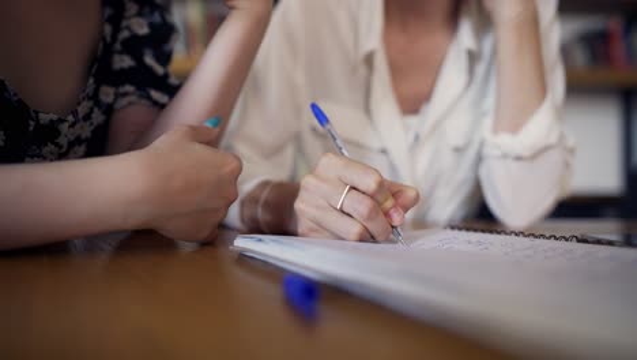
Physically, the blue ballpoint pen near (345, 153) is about 14.5 cm in length.
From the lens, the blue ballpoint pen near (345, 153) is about 62.4 cm away.
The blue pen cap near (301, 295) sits 41.7 cm from the camera.
